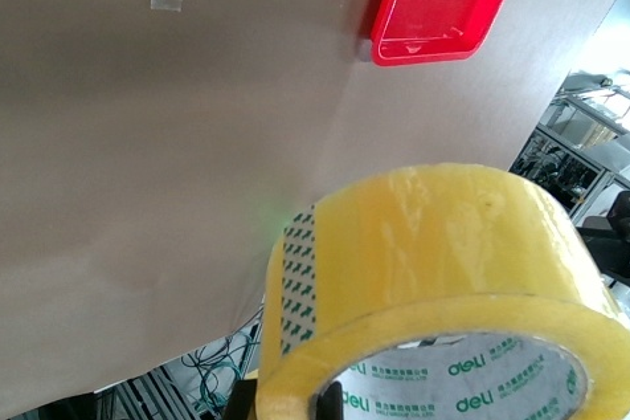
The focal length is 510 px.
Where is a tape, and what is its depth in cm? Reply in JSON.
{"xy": [462, 256], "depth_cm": 11.5}
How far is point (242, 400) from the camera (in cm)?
14.6
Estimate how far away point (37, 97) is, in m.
0.463
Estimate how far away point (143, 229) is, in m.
0.660
